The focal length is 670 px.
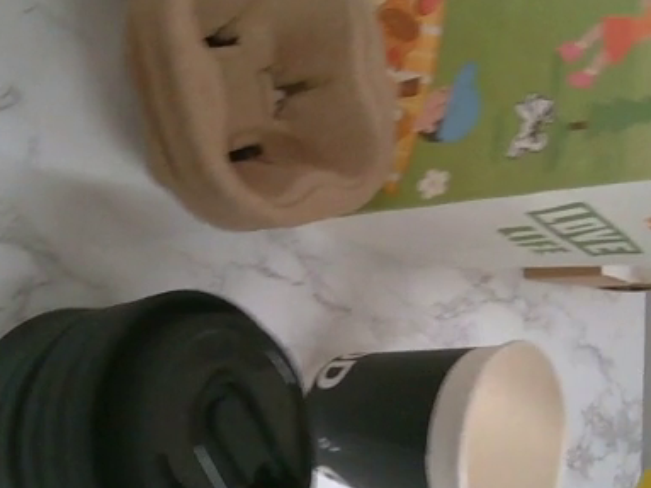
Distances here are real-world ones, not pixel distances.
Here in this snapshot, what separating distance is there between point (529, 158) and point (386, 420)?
121 mm

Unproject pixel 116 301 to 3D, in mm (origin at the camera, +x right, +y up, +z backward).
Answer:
(-86, -24, -268)

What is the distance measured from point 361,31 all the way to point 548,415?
0.191m

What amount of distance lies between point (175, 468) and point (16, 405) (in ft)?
0.178

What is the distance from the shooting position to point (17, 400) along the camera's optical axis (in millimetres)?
189

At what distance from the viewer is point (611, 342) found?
624 millimetres

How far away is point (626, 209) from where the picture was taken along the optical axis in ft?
0.872

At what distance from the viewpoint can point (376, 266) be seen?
1.270 ft

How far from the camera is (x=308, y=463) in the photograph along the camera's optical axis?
20.9 centimetres

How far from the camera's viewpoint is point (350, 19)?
0.915 ft

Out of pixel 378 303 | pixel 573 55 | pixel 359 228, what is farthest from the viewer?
pixel 378 303

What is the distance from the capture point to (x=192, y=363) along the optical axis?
0.608 ft

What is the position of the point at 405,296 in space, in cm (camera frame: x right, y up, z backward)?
(4.8, -3.2, -40.6)

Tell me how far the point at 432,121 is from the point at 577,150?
0.069 meters

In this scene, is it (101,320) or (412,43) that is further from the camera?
(412,43)

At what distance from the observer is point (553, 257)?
0.335 m

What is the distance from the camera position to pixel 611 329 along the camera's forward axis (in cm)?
62.5

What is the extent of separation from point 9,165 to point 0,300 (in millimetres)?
49

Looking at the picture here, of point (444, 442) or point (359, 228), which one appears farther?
point (359, 228)

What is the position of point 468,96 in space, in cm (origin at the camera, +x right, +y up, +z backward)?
(6.1, 6.3, -29.2)

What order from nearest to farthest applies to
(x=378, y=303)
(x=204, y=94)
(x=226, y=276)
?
(x=204, y=94) → (x=226, y=276) → (x=378, y=303)

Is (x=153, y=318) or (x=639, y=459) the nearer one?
(x=153, y=318)

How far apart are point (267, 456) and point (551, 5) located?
208mm
